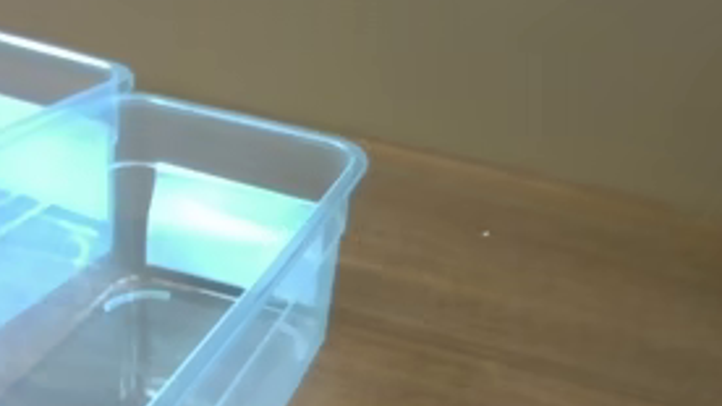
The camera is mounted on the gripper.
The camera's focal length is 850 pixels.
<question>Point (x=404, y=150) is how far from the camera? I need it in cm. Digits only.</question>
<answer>63.7</answer>
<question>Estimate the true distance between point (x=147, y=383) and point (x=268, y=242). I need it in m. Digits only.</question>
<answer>0.084</answer>
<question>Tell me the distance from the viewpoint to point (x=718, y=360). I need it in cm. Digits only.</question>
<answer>43.6</answer>
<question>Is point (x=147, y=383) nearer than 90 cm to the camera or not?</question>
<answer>Yep</answer>
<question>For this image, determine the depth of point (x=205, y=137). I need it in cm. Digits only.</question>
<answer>41.4</answer>
